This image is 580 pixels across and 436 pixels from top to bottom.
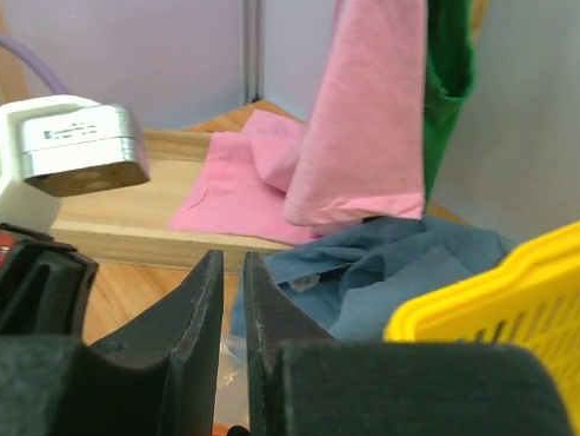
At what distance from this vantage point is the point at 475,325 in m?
0.266

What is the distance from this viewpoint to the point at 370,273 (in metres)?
0.476

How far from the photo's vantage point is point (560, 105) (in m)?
0.527

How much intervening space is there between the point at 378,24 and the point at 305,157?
0.365 ft

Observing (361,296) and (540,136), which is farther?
(540,136)

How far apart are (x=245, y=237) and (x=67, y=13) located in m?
0.422

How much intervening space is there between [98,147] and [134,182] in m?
0.030

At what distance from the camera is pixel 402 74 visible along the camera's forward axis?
30.1 centimetres

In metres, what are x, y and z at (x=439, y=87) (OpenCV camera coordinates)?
(0.109, -0.095, 0.340)

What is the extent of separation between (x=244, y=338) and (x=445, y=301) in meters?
0.191

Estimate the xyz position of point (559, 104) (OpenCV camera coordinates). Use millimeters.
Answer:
(299, -127, 527)

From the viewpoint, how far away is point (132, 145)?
165 millimetres

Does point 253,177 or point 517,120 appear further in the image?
point 253,177

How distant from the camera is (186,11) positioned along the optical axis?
0.747 metres

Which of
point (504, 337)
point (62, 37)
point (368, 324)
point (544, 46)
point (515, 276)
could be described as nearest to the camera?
point (515, 276)

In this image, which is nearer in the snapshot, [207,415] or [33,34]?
[207,415]

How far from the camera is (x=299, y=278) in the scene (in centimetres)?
48.2

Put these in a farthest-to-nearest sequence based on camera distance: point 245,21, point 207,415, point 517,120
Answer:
point 245,21
point 517,120
point 207,415

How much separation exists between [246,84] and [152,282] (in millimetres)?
515

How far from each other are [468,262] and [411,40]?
224 millimetres

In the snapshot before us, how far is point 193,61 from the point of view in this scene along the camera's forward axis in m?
0.809

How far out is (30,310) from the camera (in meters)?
0.153

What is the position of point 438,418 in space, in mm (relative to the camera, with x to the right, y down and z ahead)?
(10, 13, 31)
